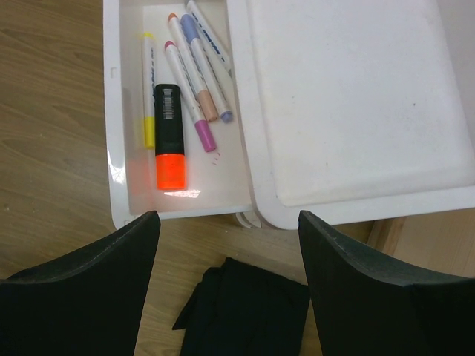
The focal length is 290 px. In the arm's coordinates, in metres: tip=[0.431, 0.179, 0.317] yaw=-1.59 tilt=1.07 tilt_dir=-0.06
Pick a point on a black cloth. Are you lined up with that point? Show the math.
Black cloth: pixel (245, 309)
Going straight down, the gripper lands at: (220, 231)
Error right in the picture ≈ 0.031 m
Error up in the picture ≈ -0.100 m
Picture right, in the arm's axes = (cos(yaw), sin(yaw)) = (cos(-1.59), sin(-1.59)) = (-0.019, -1.000)
Picture up, in the arm's axes = (-sin(yaw), cos(yaw)) = (1.000, -0.019)
Move = error right * picture right + error up * picture up = 0.031 * (-0.019, -1.000) + (-0.100) * (1.000, -0.019) = (-0.101, -0.029) m
Goal = tip + move = (0.431, 0.179) + (-0.101, -0.029) = (0.330, 0.150) m
Length of the move = sqrt((-0.101)^2 + (-0.029)^2) = 0.105 m
Lined up (within 0.02 m)? 0.105 >= 0.02, so no
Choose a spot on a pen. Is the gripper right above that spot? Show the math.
Pen: pixel (187, 21)
Going straight down, the gripper lands at: (220, 231)
Error right in the picture ≈ -0.038 m
Error up in the picture ≈ 0.208 m
Picture right, in the arm's axes = (cos(yaw), sin(yaw)) = (cos(-1.59), sin(-1.59)) = (-0.019, -1.000)
Picture up, in the arm's axes = (-sin(yaw), cos(yaw)) = (1.000, -0.019)
Move = error right * picture right + error up * picture up = -0.038 * (-0.019, -1.000) + 0.208 * (1.000, -0.019) = (0.209, 0.034) m
Goal = tip + move = (0.431, 0.179) + (0.209, 0.034) = (0.640, 0.213) m
Length of the move = sqrt(0.209^2 + 0.034^2) = 0.212 m
Lined up (within 0.02 m)? 0.212 >= 0.02, so no
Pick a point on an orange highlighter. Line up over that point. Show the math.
Orange highlighter: pixel (168, 124)
Going straight down, the gripper lands at: (220, 231)
Error right in the picture ≈ -0.052 m
Error up in the picture ≈ 0.097 m
Picture right, in the arm's axes = (cos(yaw), sin(yaw)) = (cos(-1.59), sin(-1.59)) = (-0.019, -1.000)
Picture up, in the arm's axes = (-sin(yaw), cos(yaw)) = (1.000, -0.019)
Move = error right * picture right + error up * picture up = -0.052 * (-0.019, -1.000) + 0.097 * (1.000, -0.019) = (0.098, 0.050) m
Goal = tip + move = (0.431, 0.179) + (0.098, 0.050) = (0.529, 0.229) m
Length of the move = sqrt(0.098^2 + 0.050^2) = 0.110 m
Already lined up (within 0.02 m)? 0.110 >= 0.02, so no
